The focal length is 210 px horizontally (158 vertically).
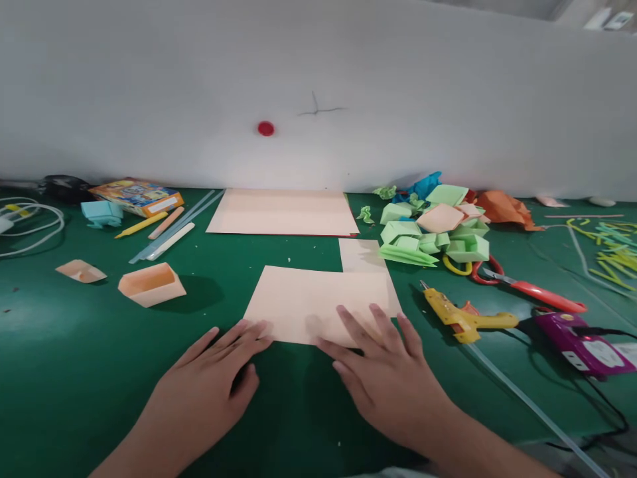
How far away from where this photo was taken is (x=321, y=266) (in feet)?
1.280

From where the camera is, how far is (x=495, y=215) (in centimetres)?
55.6

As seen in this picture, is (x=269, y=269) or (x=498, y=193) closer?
(x=269, y=269)

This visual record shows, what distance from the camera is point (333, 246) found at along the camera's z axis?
43.7 centimetres

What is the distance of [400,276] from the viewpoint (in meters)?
0.393

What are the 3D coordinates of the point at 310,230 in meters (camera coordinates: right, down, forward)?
(-0.018, -0.024, 0.461)

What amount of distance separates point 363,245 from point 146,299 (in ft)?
1.248

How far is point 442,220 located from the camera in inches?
16.44

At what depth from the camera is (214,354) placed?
0.772ft

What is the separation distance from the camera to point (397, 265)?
412mm

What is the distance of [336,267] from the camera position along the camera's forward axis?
39.2 centimetres

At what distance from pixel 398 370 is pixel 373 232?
0.334 meters

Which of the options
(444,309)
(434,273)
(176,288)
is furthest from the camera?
(434,273)

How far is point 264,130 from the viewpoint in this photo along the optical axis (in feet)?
1.298

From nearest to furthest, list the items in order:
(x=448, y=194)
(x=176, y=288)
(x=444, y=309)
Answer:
(x=176, y=288), (x=444, y=309), (x=448, y=194)

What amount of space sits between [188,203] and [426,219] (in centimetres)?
53.1

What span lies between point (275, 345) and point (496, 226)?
25.44 inches

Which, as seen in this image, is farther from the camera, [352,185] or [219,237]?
[352,185]

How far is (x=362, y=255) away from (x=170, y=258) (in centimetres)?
35.5

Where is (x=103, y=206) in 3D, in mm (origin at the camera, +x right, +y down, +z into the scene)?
(-402, -82, 392)

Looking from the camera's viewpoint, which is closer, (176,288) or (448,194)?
(176,288)

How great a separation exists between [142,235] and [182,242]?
7.9 cm

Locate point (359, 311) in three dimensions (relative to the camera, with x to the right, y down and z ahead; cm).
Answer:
(6.0, 14.2, 31.3)
